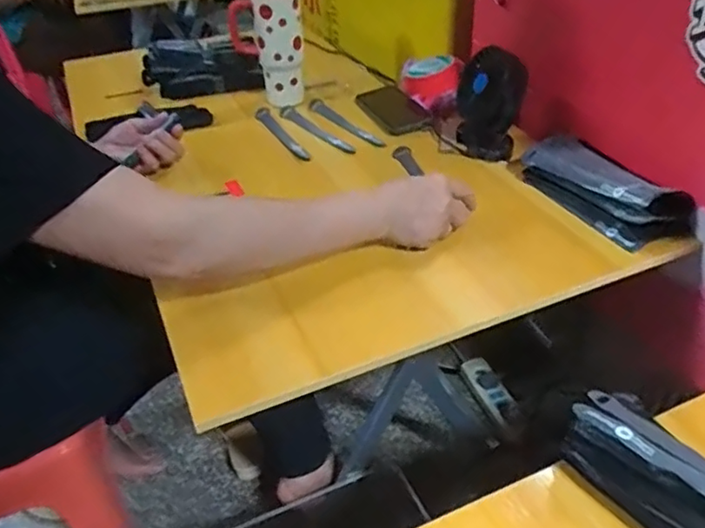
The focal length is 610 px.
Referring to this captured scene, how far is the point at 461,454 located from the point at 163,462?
0.576 m

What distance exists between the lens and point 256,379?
0.591 metres

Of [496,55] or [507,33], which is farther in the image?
[507,33]

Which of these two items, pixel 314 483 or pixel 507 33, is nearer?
pixel 314 483

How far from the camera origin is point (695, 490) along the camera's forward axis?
17.31 inches

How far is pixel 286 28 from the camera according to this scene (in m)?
1.254

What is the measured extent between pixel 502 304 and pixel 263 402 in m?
0.283

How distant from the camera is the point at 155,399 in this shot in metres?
1.260

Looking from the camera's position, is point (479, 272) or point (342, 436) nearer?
point (479, 272)

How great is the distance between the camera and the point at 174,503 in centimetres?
109.5

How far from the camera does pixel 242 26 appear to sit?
53.36 inches

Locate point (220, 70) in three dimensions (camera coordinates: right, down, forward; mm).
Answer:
(-303, -443, 1396)

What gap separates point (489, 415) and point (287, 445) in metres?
0.400

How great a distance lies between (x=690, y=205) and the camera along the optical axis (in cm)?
75.8

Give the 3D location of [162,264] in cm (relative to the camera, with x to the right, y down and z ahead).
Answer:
(-18.6, 0.0, 59.7)

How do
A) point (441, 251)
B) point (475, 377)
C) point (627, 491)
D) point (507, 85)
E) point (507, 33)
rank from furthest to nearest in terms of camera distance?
point (475, 377)
point (507, 33)
point (507, 85)
point (441, 251)
point (627, 491)

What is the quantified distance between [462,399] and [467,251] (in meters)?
0.556

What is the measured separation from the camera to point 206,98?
136.0 cm

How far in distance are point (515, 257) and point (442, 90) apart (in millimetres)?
515

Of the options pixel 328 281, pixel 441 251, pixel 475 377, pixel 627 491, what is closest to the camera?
pixel 627 491

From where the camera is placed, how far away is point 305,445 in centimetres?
120.5

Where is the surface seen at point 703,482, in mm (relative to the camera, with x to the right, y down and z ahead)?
(254, 158, 441)

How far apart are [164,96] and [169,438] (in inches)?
29.92
